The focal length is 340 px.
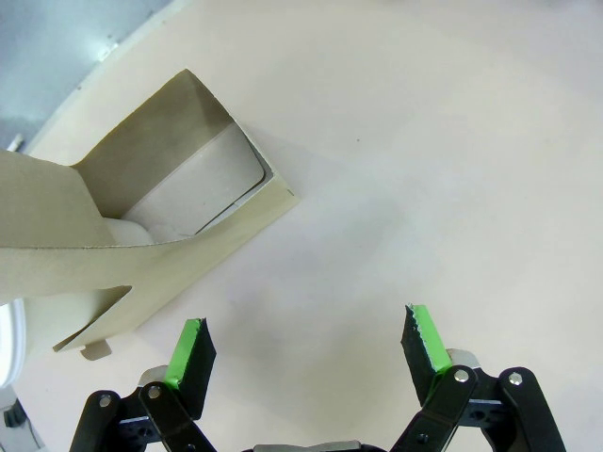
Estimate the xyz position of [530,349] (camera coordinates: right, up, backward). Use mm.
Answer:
(175, -91, -208)

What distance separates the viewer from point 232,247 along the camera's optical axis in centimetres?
23.0

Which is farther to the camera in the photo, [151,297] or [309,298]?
[309,298]

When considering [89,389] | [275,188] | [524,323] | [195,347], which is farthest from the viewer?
[89,389]

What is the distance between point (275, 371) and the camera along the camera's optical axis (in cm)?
23.5

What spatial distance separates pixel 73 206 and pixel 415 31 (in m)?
0.275

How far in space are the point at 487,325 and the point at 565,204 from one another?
4.56 inches

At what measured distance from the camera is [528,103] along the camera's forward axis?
22.2 cm

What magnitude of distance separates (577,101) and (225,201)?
1.036 ft

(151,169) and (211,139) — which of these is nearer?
(151,169)

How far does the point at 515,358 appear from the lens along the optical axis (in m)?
0.210

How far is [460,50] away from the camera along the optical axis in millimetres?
233

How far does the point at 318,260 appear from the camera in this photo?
0.237m

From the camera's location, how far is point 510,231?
0.218m

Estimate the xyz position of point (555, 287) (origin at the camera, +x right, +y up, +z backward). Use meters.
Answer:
(0.195, -0.044, -0.209)

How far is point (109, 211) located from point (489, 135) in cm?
29.7

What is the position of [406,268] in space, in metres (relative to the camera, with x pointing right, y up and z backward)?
(0.073, -0.026, -0.228)

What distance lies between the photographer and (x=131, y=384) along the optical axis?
0.250 meters

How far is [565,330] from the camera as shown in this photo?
0.205 m

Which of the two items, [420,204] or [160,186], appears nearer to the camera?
[420,204]

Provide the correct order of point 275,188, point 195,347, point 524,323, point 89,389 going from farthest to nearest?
1. point 89,389
2. point 524,323
3. point 275,188
4. point 195,347

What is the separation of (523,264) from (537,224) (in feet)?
0.107

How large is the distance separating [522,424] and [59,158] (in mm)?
390
